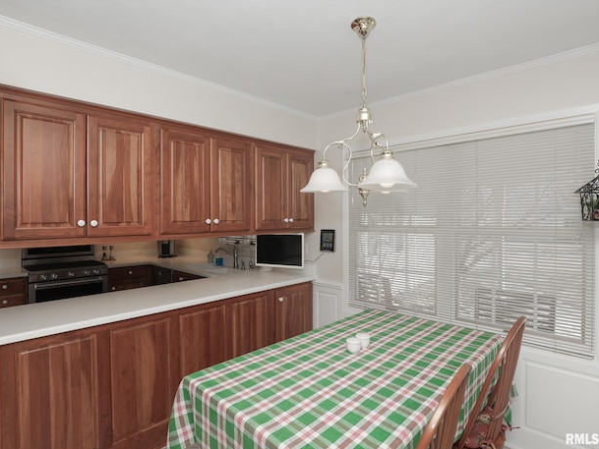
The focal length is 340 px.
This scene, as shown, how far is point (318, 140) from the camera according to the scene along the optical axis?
3.53 metres

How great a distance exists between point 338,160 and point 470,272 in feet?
5.11

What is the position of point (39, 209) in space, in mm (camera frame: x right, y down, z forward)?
(-1485, -84, 1917)

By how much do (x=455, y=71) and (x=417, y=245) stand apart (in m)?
1.33

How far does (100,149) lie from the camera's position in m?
2.13

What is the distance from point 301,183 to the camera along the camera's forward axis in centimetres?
347

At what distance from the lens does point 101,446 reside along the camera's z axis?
2.00 meters

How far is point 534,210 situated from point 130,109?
275 centimetres

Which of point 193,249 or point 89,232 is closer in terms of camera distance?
point 89,232

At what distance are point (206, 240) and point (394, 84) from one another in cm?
328

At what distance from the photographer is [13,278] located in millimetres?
3407

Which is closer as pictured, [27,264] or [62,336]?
[62,336]

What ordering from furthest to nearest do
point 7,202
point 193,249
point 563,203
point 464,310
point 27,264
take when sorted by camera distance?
1. point 193,249
2. point 27,264
3. point 464,310
4. point 563,203
5. point 7,202

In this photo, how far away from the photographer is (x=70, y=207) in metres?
2.02

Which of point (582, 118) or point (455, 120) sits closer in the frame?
point (582, 118)

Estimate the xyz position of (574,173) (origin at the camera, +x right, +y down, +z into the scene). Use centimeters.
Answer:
(171, -32, 211)

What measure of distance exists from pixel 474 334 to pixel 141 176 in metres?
2.42

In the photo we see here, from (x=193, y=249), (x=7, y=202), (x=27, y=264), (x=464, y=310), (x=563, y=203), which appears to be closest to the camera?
(x=7, y=202)

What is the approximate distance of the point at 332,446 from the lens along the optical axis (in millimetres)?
1046

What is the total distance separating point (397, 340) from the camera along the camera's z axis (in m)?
2.00

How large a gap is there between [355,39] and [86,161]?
1778 millimetres

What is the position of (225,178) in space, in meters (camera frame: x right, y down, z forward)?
(-0.62, -0.39, 2.82)

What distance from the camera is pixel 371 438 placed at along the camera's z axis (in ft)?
3.56
